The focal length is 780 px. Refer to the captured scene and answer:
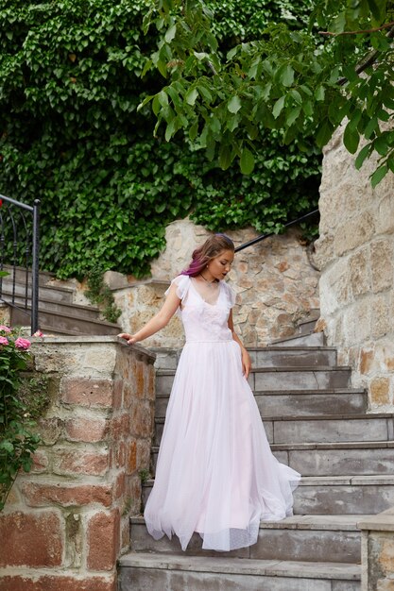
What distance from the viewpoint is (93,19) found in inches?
321

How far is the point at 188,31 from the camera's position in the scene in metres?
4.00

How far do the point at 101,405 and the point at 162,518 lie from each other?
63 cm

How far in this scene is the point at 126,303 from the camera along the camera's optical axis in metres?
7.99

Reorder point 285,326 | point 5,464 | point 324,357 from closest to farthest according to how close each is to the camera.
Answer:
point 5,464 < point 324,357 < point 285,326

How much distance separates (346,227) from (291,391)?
4.52 feet

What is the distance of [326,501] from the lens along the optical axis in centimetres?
386

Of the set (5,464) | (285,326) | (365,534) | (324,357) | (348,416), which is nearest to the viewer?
(365,534)

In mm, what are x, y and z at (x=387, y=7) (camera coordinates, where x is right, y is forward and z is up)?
(965, 3961, 1459)

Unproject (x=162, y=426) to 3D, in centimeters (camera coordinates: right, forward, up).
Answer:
(-20, 451, -75)

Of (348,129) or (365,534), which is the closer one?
(365,534)

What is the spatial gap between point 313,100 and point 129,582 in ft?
8.07

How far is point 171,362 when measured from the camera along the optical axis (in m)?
5.43

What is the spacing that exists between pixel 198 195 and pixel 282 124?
13.5ft

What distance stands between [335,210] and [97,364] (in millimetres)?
2642

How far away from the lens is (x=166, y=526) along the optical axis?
3.77m

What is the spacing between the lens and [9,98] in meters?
8.50

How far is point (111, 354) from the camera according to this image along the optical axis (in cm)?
375

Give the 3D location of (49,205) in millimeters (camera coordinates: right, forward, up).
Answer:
(-1632, 8672, 999)

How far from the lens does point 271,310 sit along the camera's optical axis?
8.01 meters

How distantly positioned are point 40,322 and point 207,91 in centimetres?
353

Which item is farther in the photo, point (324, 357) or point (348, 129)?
point (324, 357)

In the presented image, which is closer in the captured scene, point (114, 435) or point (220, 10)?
point (114, 435)
